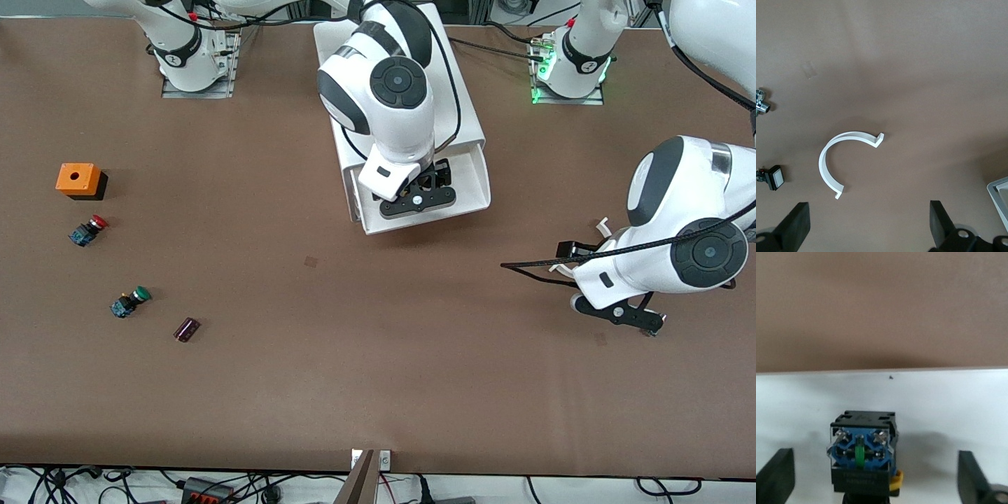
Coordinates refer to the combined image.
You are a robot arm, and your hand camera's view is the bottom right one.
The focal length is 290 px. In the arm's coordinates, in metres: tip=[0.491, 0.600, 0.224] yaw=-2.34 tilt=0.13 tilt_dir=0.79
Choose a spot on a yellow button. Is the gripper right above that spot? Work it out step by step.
Yellow button: pixel (862, 457)
Going straight down, the gripper lands at: (878, 456)
Offset right in the image ≈ -0.006 m
Offset up in the image ≈ 0.004 m
Image right, in the arm's axes = (cos(yaw), sin(yaw)) = (cos(-2.34), sin(-2.34)) = (-0.696, -0.718)
Image up, in the arm's axes = (-sin(yaw), cos(yaw)) = (0.718, -0.696)
Move = offset right × image right + offset up × image up = -0.006 × (-0.696, -0.718) + 0.004 × (0.718, -0.696) = (0.007, 0.002) m
Goal = tip + move = (0.491, 0.600) + (0.007, 0.002) = (0.498, 0.602) m
Length of the move = √(0.007² + 0.002²) = 0.007 m
Lined up (within 0.02 m)? 0.007 < 0.02, so yes
